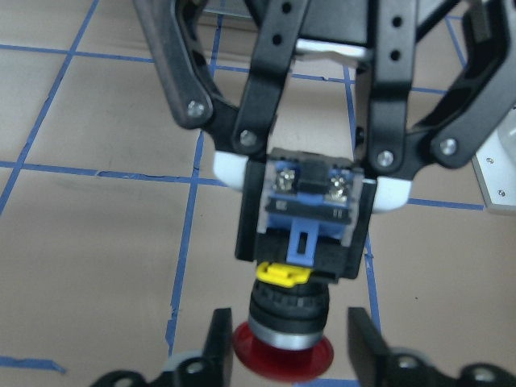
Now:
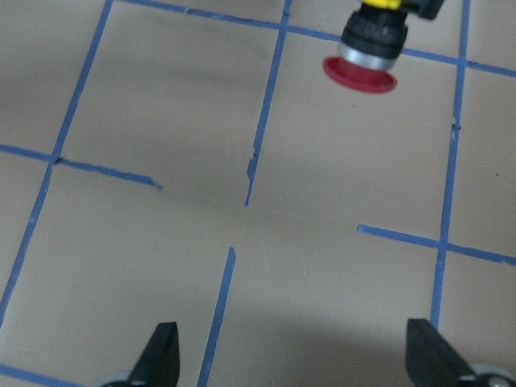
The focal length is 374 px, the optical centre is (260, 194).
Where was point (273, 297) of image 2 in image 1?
out of view
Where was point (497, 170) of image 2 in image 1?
[416, 294]
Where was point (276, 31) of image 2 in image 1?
[188, 184]
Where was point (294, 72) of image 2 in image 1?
[209, 221]
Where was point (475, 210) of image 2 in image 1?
[407, 340]
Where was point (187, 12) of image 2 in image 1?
[98, 175]
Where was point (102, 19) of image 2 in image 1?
[5, 190]
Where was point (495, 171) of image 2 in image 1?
[415, 295]
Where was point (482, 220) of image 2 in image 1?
[416, 349]
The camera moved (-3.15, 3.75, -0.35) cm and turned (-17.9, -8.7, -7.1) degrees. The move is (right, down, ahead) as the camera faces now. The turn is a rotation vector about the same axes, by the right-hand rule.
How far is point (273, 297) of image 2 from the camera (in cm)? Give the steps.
Same point in image 1: out of view, so can't triangulate
Depth by eye: about 42.2 cm
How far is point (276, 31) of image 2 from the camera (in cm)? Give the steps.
Same point in image 1: (188, 184)
Lens distortion: small
Corrected for the turn = (188, 184) rotated by (17.9, 8.7, 7.1) degrees = (253, 58)
Parallax in y = 58 - 31 = 27 px
Pixels from centre = 58 - 194 = -136 px
Depth = (focal length * move down - pixels from centre * move ahead) / parallax = (374 * 3.75 - (-136) * (-0.35)) / 27 = (1402.5 - 47.6) / 27 = 1354.9 / 27 = 50.2 cm
